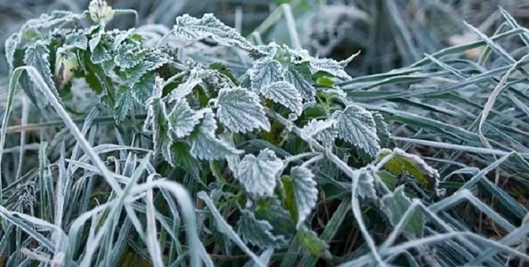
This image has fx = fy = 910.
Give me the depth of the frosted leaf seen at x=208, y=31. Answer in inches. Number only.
22

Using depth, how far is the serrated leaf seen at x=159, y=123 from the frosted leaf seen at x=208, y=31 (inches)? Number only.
3

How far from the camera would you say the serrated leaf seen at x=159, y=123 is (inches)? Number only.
20

